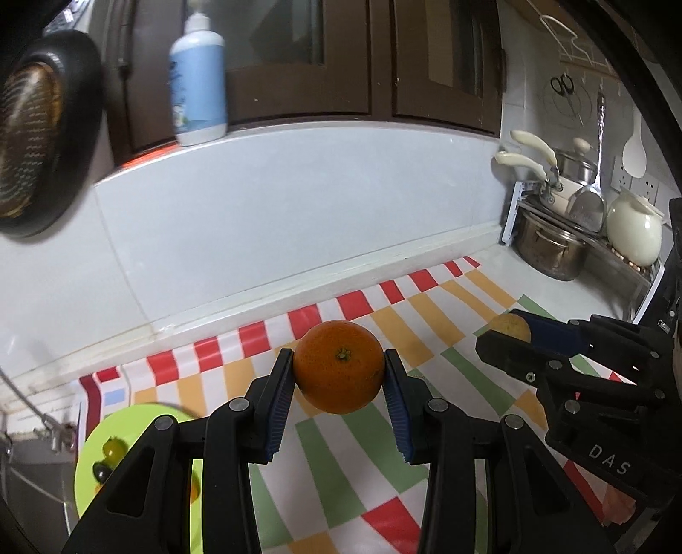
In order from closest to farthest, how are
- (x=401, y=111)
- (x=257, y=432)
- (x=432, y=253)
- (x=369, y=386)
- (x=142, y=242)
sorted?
(x=257, y=432)
(x=369, y=386)
(x=142, y=242)
(x=401, y=111)
(x=432, y=253)

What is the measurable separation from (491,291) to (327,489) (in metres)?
0.40

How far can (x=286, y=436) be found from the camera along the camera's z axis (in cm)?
23.1

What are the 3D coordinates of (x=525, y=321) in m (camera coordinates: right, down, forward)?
(0.113, 0.019, 0.128)

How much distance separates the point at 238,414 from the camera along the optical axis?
0.231ft

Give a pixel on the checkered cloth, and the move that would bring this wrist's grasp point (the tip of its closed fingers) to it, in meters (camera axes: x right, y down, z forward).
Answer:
[426, 298], offset (0.141, -0.021, 0.268)

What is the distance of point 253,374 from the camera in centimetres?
29.2

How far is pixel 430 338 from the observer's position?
0.33 metres

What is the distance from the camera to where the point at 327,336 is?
109 millimetres

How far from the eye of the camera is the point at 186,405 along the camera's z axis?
251 mm

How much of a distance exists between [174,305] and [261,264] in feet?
0.41

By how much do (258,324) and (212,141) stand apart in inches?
9.21

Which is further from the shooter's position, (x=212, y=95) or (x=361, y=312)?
(x=361, y=312)

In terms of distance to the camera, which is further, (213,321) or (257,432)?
(213,321)

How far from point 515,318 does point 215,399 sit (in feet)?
0.99

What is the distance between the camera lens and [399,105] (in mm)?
341

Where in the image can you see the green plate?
(128, 426)

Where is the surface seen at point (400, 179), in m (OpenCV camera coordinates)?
(0.090, -0.158, 0.346)

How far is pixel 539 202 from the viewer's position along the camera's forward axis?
0.45 meters
